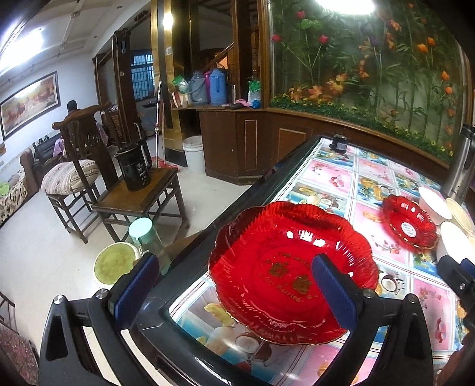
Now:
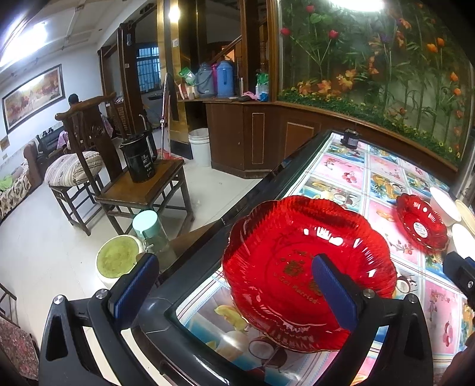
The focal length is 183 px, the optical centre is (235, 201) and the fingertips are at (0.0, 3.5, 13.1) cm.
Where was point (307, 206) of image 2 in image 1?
[291, 211]
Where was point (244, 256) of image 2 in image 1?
[230, 258]
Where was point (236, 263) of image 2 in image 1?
[222, 265]
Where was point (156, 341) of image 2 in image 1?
[152, 338]
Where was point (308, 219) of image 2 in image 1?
[292, 223]
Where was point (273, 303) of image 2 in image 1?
[258, 301]
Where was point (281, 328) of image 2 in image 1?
[265, 324]
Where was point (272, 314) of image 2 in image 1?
[257, 311]
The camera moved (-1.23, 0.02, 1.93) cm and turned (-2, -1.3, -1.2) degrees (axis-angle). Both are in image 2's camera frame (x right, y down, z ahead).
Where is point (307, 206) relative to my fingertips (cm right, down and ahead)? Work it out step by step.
Same point in image 1: (291, 211)
Lens distortion: too large to triangulate
Estimated depth: about 27.7 cm
Right of the camera: about 11.4 cm
Down from the camera: about 0.8 cm
From the fingertips = (right, down, depth) - fingertips = (11.4, 0.8, 27.7) - (0.0, 3.5, 13.1) = (11.4, -2.7, 14.6) cm
Between the fingers? no
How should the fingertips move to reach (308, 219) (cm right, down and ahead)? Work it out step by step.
Same point in image 1: (292, 223)
Lens distortion: too large to triangulate
Estimated depth: about 26.7 cm
Right of the camera: about 11.3 cm
Down from the camera: about 2.9 cm
From the fingertips = (right, down, depth) - fingertips = (11.3, 2.9, 26.7) - (0.0, 3.5, 13.1) = (11.3, -0.6, 13.6) cm
Between the fingers? no
